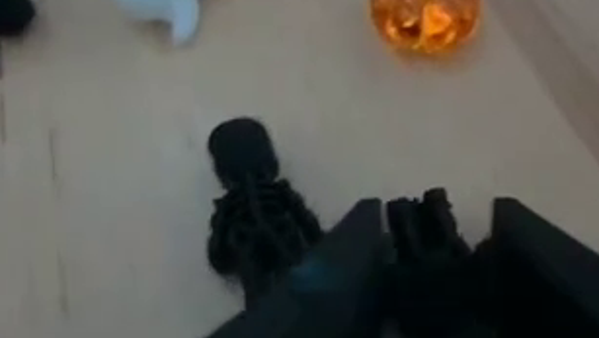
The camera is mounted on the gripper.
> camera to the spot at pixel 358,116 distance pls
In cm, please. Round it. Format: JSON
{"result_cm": 12}
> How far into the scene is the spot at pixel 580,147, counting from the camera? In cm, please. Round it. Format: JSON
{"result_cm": 12}
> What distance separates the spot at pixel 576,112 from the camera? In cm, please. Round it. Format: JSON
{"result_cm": 12}
